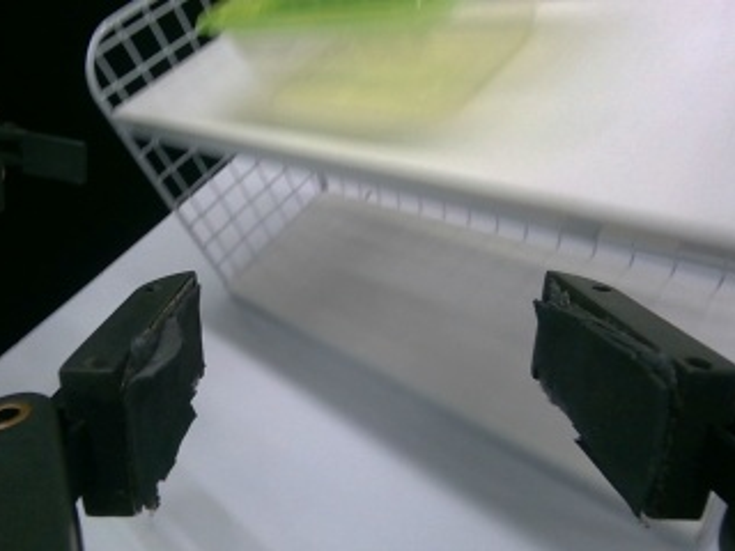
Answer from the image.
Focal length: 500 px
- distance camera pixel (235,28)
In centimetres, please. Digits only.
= 24.1
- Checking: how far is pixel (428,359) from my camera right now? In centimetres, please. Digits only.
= 35.5
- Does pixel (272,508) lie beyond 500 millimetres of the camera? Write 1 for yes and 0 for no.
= 0
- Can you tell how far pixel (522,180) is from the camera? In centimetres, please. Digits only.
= 16.6
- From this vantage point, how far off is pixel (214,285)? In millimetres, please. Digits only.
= 500
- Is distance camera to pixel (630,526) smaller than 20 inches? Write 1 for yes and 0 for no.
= 1
